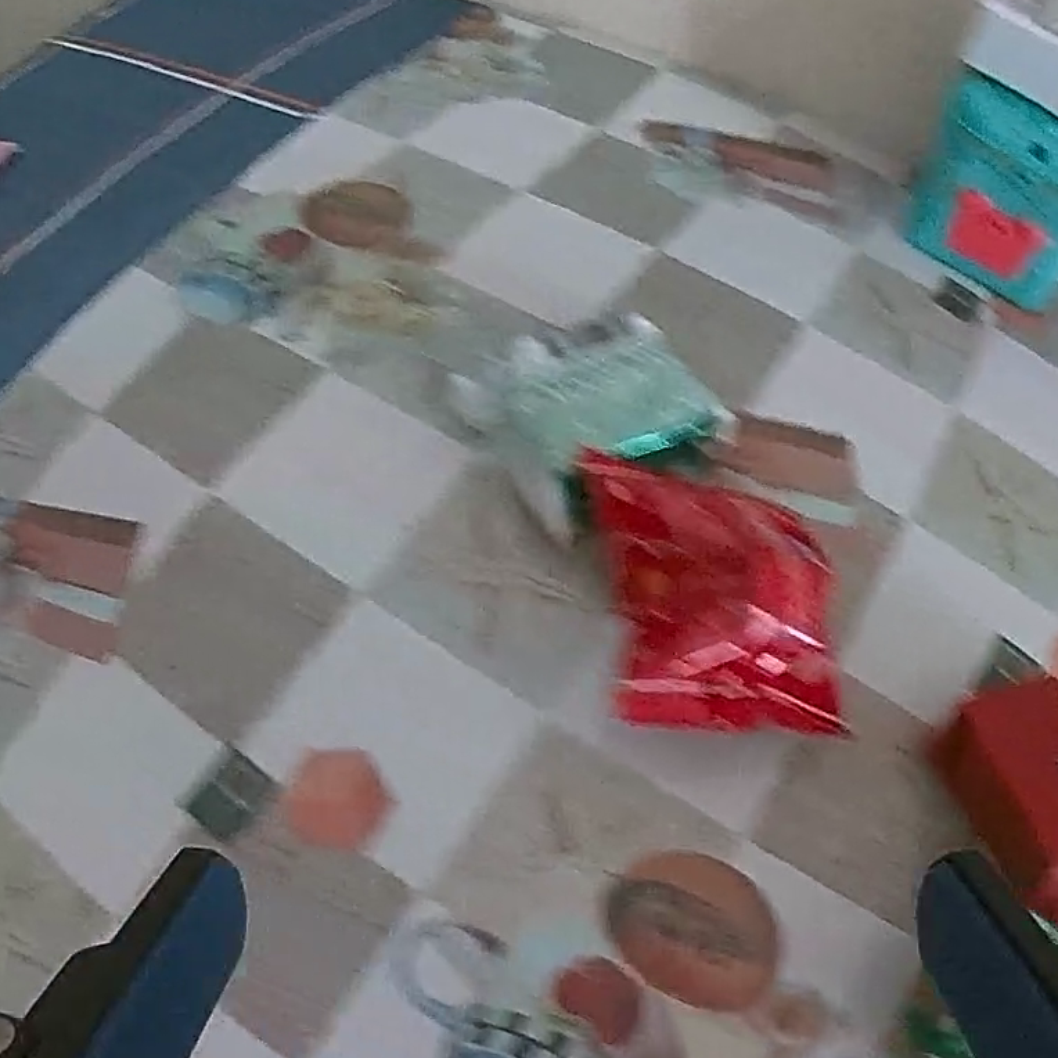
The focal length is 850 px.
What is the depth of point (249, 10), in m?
0.399
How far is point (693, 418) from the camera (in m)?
0.254
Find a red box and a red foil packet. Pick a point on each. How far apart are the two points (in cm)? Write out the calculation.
Red box: pixel (1036, 784), depth ≈ 20.6 cm
Red foil packet: pixel (720, 585), depth ≈ 21.6 cm
Difference across the image ≈ 10.4 cm
Depth difference = 21.6 - 20.6 = 1.0 cm
Total distance = √(difference across the image² + depth difference²) = √(10.4² + 1.0²) = 10.4 cm
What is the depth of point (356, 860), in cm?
22.0
